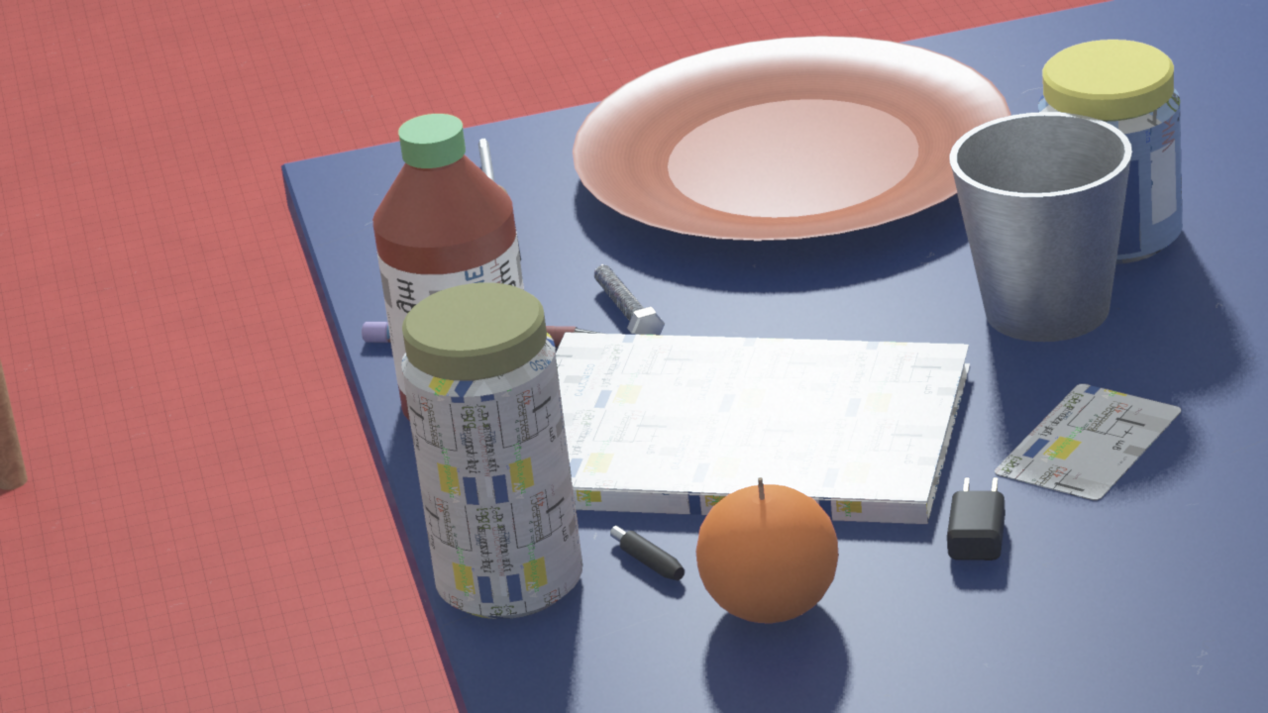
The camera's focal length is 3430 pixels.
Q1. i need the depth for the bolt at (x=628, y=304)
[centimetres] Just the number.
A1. 171

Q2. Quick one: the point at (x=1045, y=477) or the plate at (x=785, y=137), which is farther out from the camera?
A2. plate at (x=785, y=137)

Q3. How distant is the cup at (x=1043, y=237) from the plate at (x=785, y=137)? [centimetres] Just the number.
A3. 28

